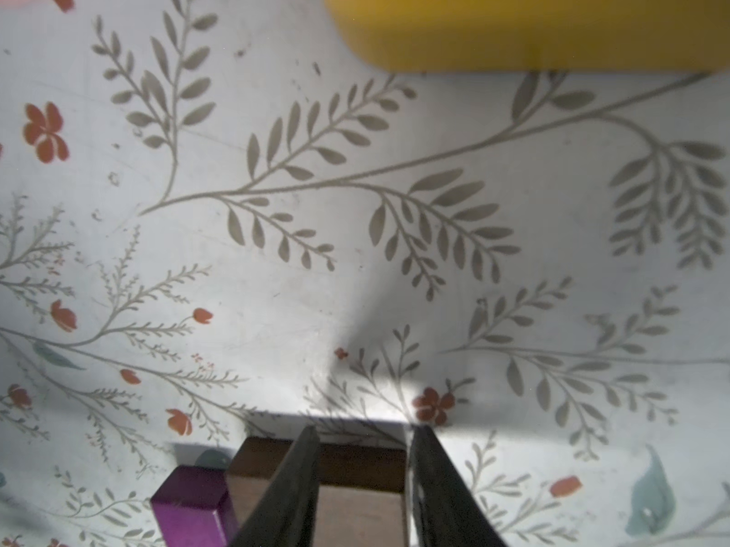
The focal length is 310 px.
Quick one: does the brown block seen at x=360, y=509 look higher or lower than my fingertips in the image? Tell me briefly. The brown block seen at x=360, y=509 is lower in the image.
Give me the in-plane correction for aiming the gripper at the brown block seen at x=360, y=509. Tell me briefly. Shift it 0.4 centimeters to the left and 1.6 centimeters down.
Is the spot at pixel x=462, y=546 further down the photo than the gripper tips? Yes.
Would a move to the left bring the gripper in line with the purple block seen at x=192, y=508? yes
